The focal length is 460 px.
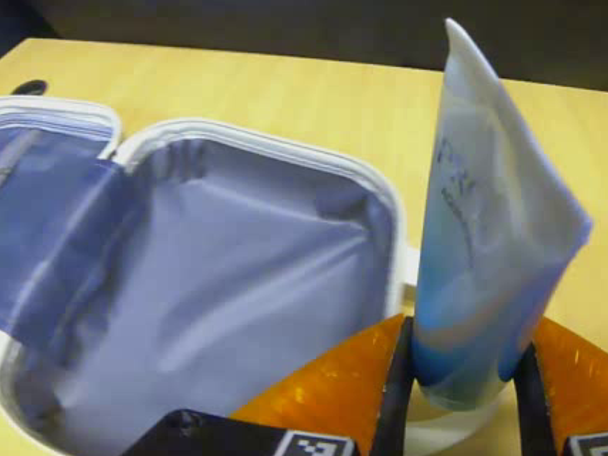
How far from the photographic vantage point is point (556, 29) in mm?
388

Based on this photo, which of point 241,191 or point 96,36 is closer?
point 241,191

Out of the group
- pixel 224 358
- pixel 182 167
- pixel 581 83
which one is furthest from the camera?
pixel 581 83

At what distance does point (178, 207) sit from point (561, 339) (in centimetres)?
29.5

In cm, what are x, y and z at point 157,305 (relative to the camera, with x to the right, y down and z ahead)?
(-10.5, 6.4, 30.3)

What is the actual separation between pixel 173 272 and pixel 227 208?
7.2cm

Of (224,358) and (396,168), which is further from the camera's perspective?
(396,168)

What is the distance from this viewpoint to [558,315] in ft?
0.912

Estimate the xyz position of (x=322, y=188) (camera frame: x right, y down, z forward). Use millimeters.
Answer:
(13, -31, 324)

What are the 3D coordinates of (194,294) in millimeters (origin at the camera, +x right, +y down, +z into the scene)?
(-78, 54, 309)

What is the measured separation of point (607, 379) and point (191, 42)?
0.541 m

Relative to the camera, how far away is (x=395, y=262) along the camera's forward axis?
10.55 inches

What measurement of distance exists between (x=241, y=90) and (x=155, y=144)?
0.170m

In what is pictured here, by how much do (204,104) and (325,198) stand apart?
20.5 cm

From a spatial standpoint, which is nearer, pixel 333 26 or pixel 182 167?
pixel 182 167

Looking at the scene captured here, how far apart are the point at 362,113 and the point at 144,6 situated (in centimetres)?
30.8

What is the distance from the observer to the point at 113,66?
0.491 m

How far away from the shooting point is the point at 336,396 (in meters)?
0.105

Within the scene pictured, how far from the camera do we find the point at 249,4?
1.444 ft

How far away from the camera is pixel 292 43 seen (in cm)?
47.3

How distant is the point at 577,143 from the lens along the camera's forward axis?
1.277 feet

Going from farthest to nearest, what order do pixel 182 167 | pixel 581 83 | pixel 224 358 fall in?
pixel 581 83 → pixel 182 167 → pixel 224 358

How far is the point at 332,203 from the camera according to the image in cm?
33.0
